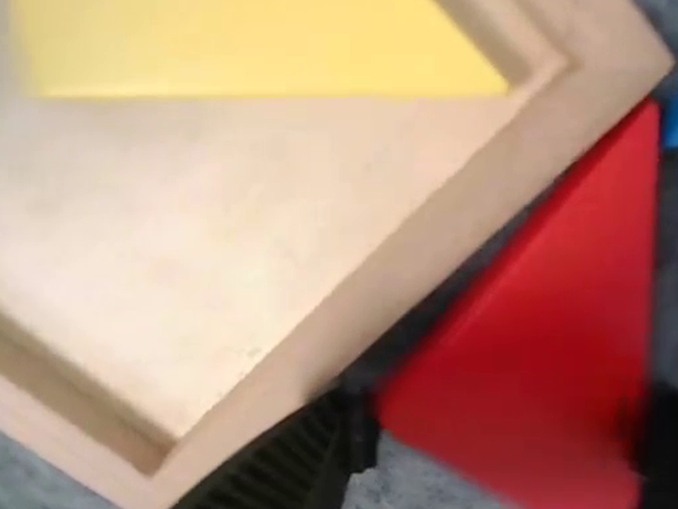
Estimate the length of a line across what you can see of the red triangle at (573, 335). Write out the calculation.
Actual span ≈ 6.4 cm
Opposite edges: (487, 487), (656, 193)
Apparent span = √((656 - 487)² + (487 - 193)²) = 339 px
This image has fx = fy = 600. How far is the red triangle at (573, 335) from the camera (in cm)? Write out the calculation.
Distance = focal length · actual span / apparent span = 600 · 6.4 / 339 = 11.3 cm
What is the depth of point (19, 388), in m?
0.115
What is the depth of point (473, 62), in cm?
9.6
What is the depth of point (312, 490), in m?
0.094
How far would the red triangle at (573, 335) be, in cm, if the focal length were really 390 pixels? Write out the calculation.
Distance = focal length · actual span / apparent span = 390 · 6.4 / 339 = 7.4 cm
